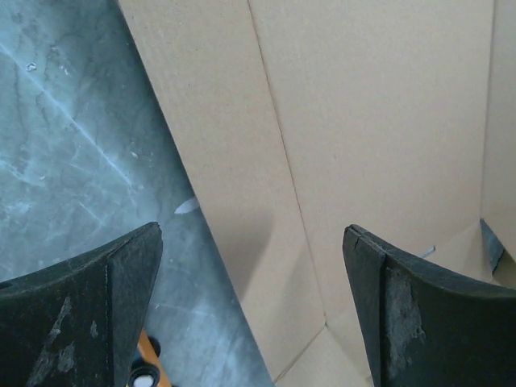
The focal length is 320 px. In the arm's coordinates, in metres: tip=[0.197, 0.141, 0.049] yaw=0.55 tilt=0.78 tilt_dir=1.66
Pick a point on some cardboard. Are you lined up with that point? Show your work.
Cardboard: pixel (319, 117)
Spot straight below the gripper: (237, 212)
Gap right in the picture ~ 0.059 m
Gap up in the picture ~ 0.053 m
Picture right, in the arm's axes = (cos(yaw), sin(yaw)) = (cos(0.55), sin(0.55)) = (0.853, 0.523)
Picture up, in the arm's axes = (-sin(yaw), cos(yaw)) = (-0.523, 0.853)
Move = gap right * picture right + gap up * picture up = 0.059 * (0.853, 0.523) + 0.053 * (-0.523, 0.853) = (0.023, 0.076) m
Target = tip + move = (0.197, 0.141) + (0.023, 0.076) = (0.220, 0.217) m
Distance to move = sqrt(0.023**2 + 0.076**2) = 0.079 m
Lined up (within 0.02 m)? 0.079 >= 0.02, so no
